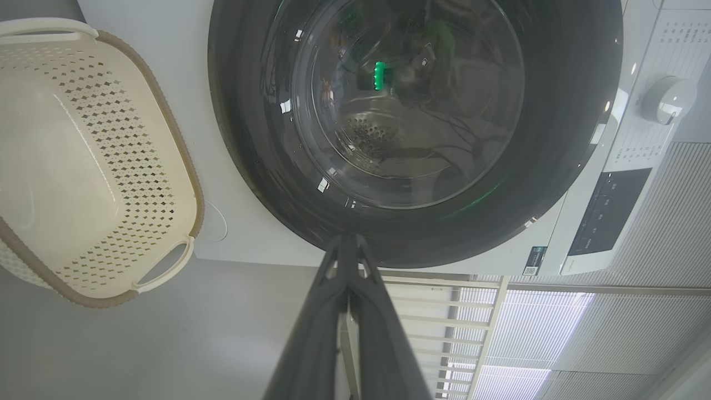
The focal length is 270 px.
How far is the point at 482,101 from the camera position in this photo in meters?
0.32

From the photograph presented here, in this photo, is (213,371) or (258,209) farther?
(213,371)

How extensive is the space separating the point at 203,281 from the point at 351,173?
46.0 cm

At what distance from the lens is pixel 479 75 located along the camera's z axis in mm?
313

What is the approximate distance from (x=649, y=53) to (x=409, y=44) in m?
0.26

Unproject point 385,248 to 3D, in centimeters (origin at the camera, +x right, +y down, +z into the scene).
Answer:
(4.6, 8.0, 40.5)

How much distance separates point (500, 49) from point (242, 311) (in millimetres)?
834

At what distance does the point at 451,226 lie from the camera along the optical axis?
383 mm

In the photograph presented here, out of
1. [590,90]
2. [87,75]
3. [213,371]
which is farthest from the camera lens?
[213,371]

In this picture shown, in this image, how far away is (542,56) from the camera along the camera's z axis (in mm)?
277

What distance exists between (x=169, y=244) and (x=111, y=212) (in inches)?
4.89

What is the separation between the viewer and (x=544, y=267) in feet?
1.44

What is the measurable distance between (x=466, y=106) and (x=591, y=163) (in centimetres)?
18.3

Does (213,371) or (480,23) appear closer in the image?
(480,23)

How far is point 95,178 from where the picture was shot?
1.293ft

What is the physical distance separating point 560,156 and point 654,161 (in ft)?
0.56

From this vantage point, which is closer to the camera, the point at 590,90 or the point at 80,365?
the point at 590,90

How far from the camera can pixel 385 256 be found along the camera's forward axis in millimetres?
411

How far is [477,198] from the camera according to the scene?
1.202 ft

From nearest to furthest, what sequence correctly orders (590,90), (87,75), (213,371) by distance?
1. (590,90)
2. (87,75)
3. (213,371)

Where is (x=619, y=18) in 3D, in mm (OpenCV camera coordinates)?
(246, -165, 235)

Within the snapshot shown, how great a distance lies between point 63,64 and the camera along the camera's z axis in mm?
299

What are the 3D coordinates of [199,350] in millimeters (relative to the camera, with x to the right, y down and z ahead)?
(-348, 346, 590)
